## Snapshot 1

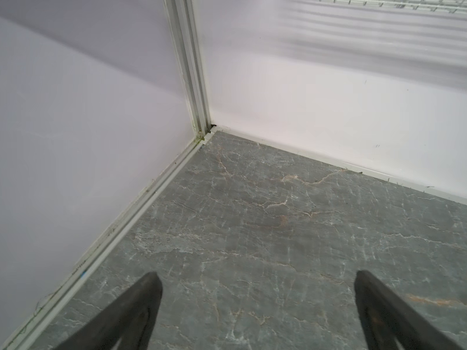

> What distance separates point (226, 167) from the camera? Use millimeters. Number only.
409
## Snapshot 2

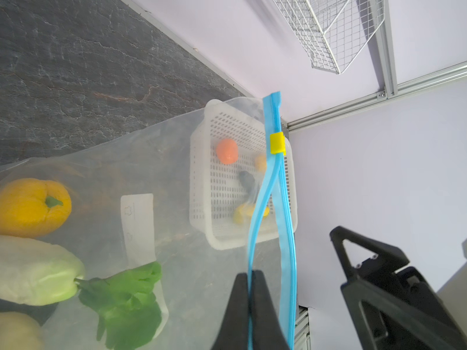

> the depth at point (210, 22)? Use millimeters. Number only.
460
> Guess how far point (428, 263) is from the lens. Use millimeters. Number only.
567
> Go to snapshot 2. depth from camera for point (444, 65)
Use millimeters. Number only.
554
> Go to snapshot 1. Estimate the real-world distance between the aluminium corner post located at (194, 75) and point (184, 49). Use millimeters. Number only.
49
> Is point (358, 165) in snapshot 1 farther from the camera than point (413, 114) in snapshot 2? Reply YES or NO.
NO.
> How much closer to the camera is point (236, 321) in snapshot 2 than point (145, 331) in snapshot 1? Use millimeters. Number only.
23
